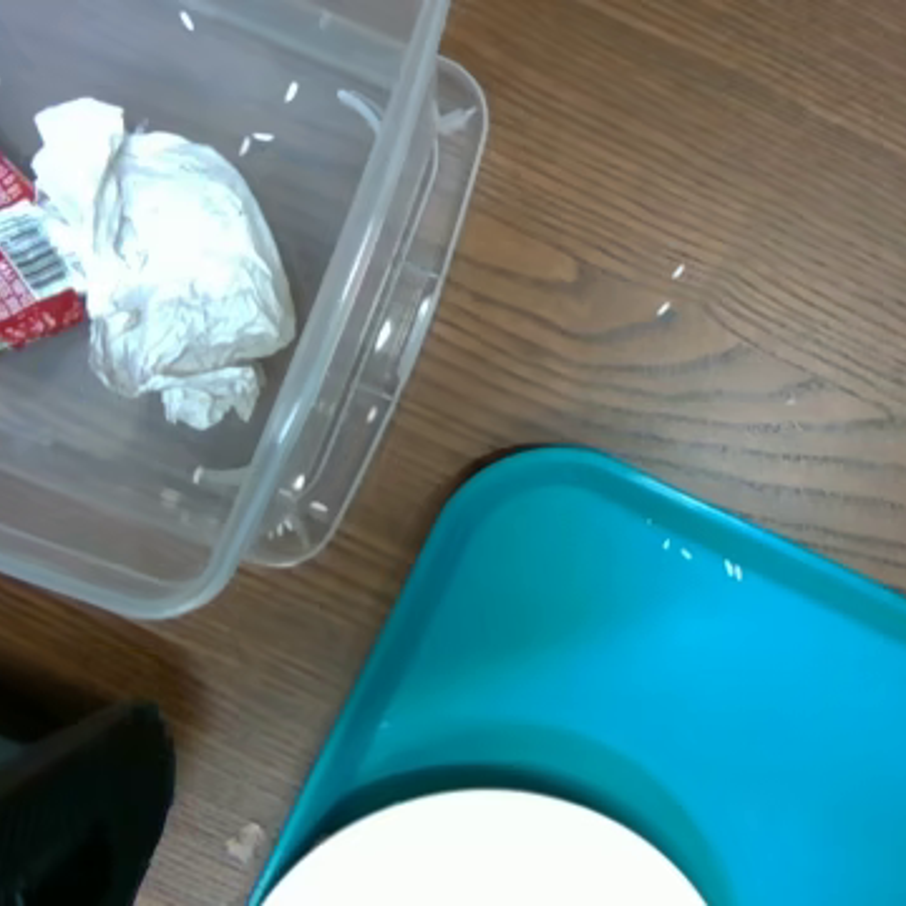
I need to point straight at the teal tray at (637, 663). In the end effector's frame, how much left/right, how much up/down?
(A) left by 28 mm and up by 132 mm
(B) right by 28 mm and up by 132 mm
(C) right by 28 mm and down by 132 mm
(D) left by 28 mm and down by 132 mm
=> C
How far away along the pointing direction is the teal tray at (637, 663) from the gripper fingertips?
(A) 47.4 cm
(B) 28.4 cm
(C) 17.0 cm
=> C
